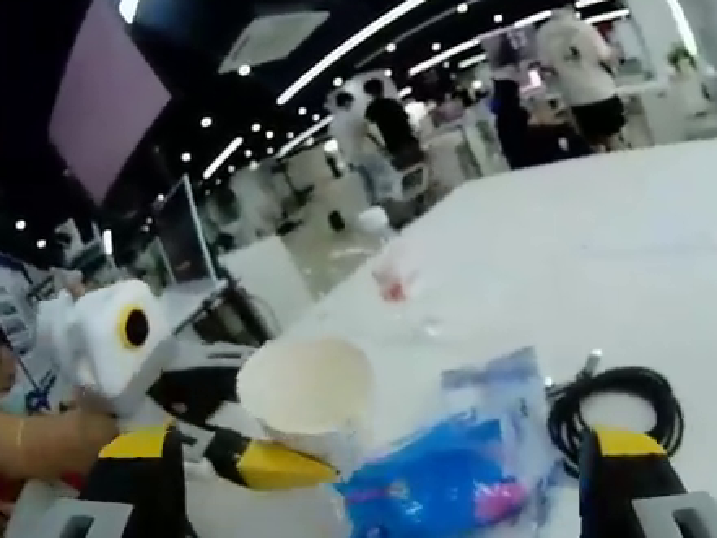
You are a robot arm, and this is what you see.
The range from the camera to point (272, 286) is 2.14 m.
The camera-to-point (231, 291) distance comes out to 0.88 m.
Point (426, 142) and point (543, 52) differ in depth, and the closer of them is point (543, 52).
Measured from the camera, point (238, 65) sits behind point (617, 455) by 2.88 m.
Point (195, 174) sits 4.72 m from the camera.
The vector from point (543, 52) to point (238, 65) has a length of 2.82 m.
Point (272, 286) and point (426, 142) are 2.35 m apart.
